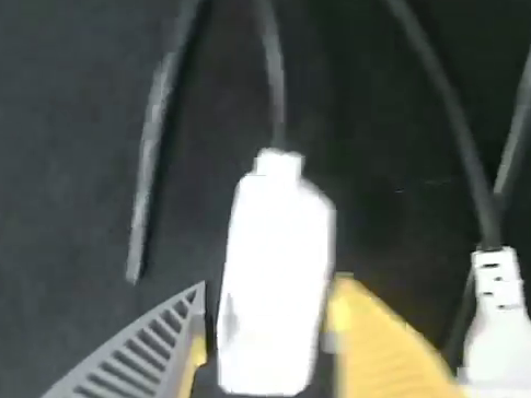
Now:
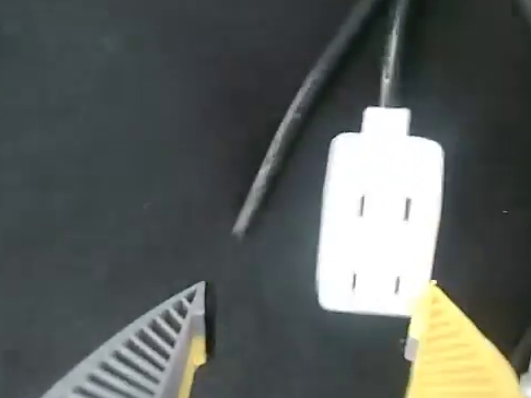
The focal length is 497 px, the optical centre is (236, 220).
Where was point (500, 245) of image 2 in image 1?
[402, 232]
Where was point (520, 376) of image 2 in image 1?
[456, 371]
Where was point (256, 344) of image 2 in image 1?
hidden
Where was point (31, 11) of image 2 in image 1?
out of view
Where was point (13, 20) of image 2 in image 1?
out of view
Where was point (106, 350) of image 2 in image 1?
on the gripper
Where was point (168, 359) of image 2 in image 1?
on the gripper
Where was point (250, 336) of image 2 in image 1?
hidden
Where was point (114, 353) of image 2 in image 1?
on the gripper
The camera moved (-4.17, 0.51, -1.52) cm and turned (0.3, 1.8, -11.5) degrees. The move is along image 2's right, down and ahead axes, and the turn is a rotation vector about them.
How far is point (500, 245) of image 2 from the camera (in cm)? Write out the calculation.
Match in image 1: (402, 232)
Lens distortion: small
Corrected for the turn = (402, 232) rotated by (-0.3, -1.8, 11.5) degrees = (379, 265)
Shift in x = 379 - 500 = -121 px
Pixels from centre = 379 - 236 = 143 px
Depth = (focal length · move right - pixels from centre · move ahead) / shift = (497 · (-4.17) - 143 · (-1.52)) / (-121) = (-2072.49 - (-217.36)) / (-121) = -1855.13 / (-121) = 15.3 cm
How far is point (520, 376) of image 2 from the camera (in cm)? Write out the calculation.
Match in image 1: (456, 371)
Lens distortion: small
Corrected for the turn = (456, 371) rotated by (-0.3, -1.8, 11.5) degrees = (404, 411)
Shift in x = 404 - 520 = -116 px
Pixels from centre = 404 - 236 = 168 px
Depth = (focal length · move right - pixels from centre · move ahead) / shift = (497 · (-4.17) - 168 · (-1.52)) / (-116) = (-2072.49 - (-255.36)) / (-116) = -1817.13 / (-116) = 15.7 cm
